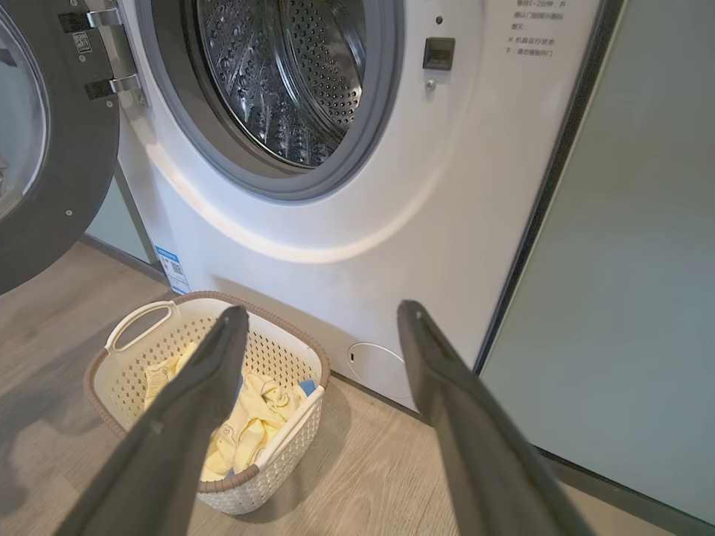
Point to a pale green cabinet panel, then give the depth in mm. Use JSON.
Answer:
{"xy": [669, 261], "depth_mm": 277}

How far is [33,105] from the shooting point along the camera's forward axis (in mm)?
371

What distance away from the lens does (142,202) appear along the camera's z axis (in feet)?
1.959

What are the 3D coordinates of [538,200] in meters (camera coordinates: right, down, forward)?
(0.140, -0.052, 0.296)

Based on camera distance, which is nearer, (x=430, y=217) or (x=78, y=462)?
(x=430, y=217)

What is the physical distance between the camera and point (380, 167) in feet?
1.196

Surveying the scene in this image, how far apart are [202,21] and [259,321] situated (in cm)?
41.2

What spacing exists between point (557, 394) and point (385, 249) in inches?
9.28

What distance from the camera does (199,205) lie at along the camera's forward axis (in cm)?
52.9

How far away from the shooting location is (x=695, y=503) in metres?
0.395

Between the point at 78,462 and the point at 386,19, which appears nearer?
the point at 386,19

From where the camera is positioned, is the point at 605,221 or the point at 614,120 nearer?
the point at 614,120

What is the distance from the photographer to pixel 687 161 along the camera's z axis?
23.9 centimetres

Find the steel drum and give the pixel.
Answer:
(289, 75)

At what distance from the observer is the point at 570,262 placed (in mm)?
312

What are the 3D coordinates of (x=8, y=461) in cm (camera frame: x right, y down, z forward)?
(-52.6, 29.4, 48.7)

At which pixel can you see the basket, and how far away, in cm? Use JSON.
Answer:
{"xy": [267, 485], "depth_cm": 39.7}

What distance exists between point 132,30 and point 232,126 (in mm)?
159

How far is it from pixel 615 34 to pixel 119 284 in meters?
0.952

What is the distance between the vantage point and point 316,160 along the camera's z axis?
0.443 meters
